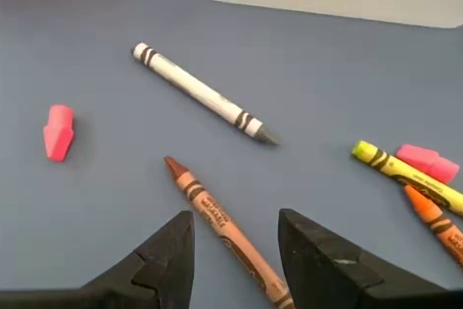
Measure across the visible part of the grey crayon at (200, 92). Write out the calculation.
True span ≈ 8.9 cm
Endpoints: (134, 47), (277, 144)
Apparent span = √((277 - 134)² + (144 - 47)²) = 173 px
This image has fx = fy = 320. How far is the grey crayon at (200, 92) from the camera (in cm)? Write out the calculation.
Depth = focal length × true span / apparent span = 320 × 8.9 / 173 = 16.5 cm
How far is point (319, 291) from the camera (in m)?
0.076
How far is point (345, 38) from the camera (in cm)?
18.1
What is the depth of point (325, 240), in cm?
8.0
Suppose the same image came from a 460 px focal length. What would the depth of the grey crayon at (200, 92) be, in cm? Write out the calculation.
Depth = focal length × true span / apparent span = 460 × 8.9 / 173 = 23.7 cm
